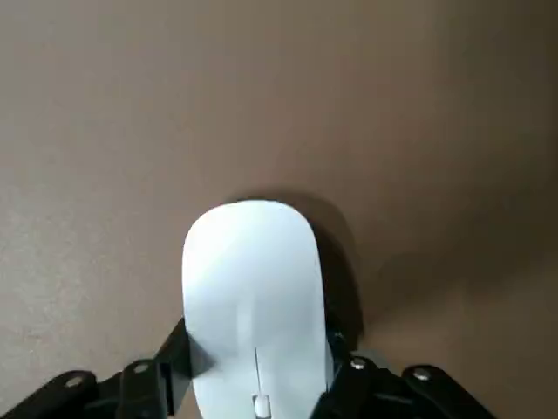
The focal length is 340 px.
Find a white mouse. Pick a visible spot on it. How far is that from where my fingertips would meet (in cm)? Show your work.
Where the fingertips would meet: at (261, 329), depth ≈ 15.6 cm
White mouse: at (253, 290), depth ≈ 13.9 cm
Ahead = object depth - fingertip depth = 13.9 - 15.6 = -1.7 cm
Right of the fingertips ≈ -0.2 cm
Down from the fingertips ≈ -2.2 cm
Straight-line distance = sqrt(ahead^2 + right^2 + down^2) = sqrt((-1.7)^2 + (-0.2)^2 + (-2.2)^2) = 2.8 cm
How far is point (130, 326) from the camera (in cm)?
16.0
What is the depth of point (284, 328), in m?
0.139
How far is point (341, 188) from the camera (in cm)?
15.0
